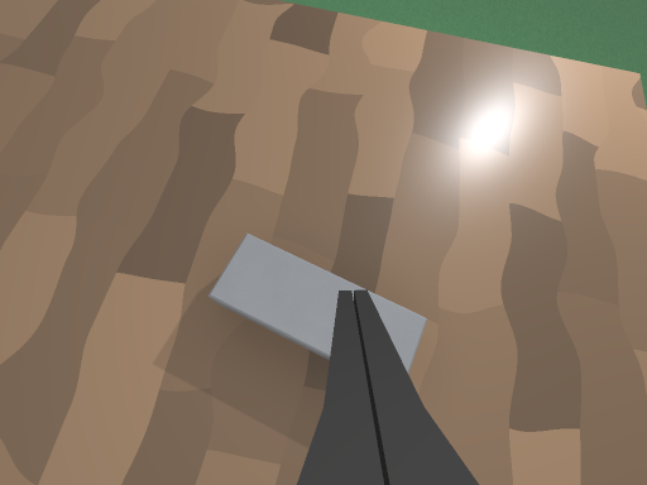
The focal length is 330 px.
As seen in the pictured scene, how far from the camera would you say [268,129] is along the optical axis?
0.806 ft

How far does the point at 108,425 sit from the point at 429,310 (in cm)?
19.0

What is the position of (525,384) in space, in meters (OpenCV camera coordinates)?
(0.118, 0.083, 0.191)

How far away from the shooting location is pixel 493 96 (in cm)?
27.1

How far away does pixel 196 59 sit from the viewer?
0.266m

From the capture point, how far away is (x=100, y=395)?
177mm

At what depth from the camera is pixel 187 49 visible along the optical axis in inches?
10.61

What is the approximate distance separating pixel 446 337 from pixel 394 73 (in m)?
0.214

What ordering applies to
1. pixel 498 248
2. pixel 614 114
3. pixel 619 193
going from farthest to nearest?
pixel 614 114
pixel 619 193
pixel 498 248

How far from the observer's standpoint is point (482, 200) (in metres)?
0.234

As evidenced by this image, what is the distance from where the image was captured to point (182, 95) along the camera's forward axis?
0.252m

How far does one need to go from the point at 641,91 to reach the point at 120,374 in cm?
45.0

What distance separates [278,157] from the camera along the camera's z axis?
237 millimetres

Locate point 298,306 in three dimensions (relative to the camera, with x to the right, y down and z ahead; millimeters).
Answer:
(-13, 34, 174)

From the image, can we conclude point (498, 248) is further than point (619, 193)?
No

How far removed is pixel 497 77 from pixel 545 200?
0.118 metres

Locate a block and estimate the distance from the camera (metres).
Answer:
[302,299], 0.175 metres

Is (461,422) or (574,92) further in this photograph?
(574,92)
